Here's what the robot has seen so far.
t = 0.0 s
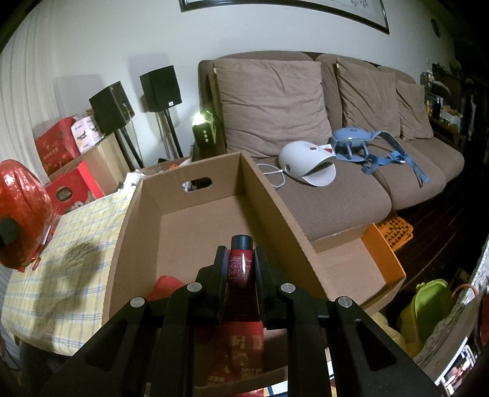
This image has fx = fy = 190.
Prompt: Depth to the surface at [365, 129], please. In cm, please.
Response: ~84.8cm

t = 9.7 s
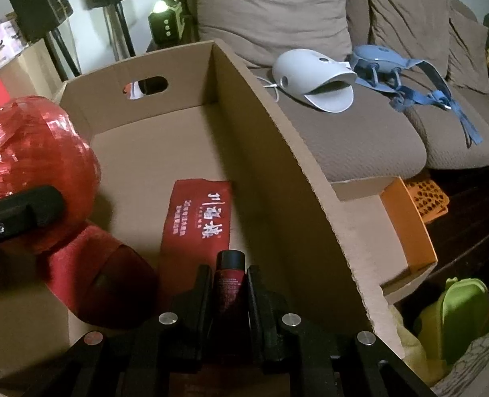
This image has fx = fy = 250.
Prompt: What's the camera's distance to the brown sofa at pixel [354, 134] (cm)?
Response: ~51.9cm

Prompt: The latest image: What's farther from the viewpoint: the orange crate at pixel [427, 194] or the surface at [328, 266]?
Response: The orange crate at pixel [427, 194]

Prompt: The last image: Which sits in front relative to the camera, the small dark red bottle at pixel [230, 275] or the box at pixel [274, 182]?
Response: The small dark red bottle

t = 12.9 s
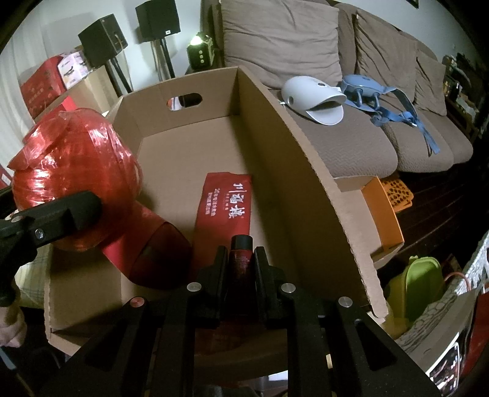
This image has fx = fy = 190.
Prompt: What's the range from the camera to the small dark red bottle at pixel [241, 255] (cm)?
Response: ~11.4cm

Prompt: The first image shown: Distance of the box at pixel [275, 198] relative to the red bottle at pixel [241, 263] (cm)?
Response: ~16.4cm

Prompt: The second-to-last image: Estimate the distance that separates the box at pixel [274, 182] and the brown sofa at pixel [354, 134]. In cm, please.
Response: ~42.2cm

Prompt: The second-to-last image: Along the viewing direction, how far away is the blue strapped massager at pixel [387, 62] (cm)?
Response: ~60.6cm

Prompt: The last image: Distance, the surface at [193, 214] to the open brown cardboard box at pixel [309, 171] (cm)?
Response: ~16.2cm

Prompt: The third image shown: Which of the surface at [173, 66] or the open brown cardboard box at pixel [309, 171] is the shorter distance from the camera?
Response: The open brown cardboard box at pixel [309, 171]

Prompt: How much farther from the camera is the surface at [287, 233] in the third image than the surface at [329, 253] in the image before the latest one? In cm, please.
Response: 8.4cm

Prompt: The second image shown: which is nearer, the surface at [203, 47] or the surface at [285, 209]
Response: The surface at [285, 209]

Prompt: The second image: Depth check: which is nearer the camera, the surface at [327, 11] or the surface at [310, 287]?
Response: The surface at [310, 287]

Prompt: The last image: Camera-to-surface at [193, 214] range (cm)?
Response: ~24.2cm

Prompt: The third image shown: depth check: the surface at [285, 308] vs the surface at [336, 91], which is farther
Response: The surface at [336, 91]

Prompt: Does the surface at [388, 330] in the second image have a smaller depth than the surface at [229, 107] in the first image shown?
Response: Yes

